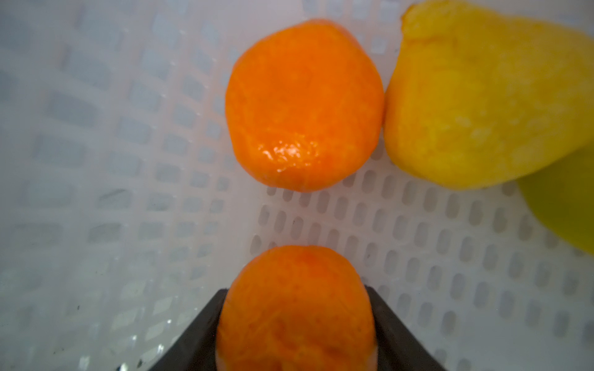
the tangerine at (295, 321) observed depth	6.2 centimeters
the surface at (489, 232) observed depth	9.2 centimeters
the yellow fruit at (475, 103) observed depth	5.3 centimeters
